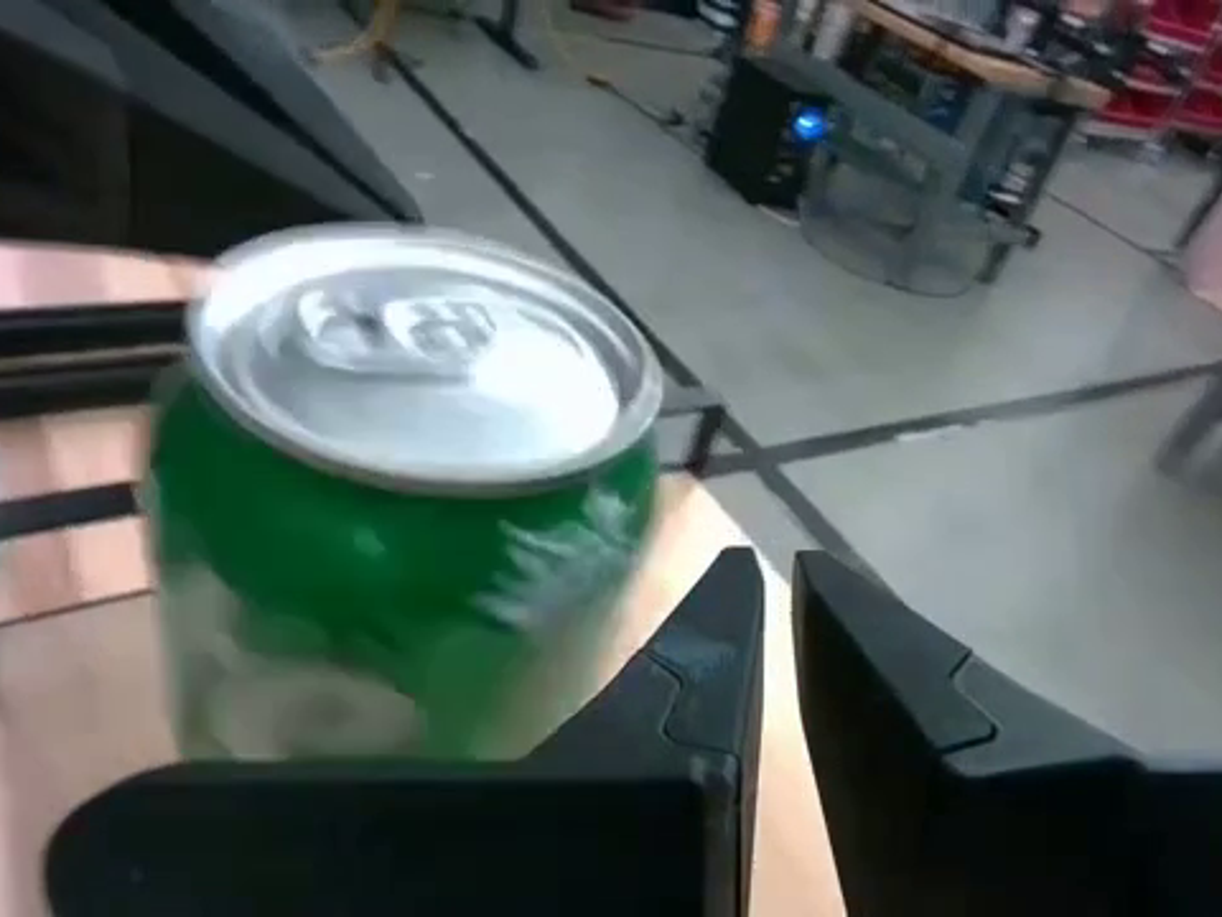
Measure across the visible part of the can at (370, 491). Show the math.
True size: about 6.7 cm
Endpoints: (143, 491), (655, 491)
Size in the image = 655 - 143 = 512 px
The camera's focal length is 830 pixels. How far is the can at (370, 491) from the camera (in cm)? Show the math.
Distance = focal length * true size / size in the image = 830 * 6.7 / 512 = 10.9 cm
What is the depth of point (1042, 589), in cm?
195.5
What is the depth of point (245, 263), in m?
0.118
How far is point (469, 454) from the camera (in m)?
0.105
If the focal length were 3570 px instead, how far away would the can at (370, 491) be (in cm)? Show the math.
Distance = focal length * true size / size in the image = 3570 * 6.7 / 512 = 46.7 cm
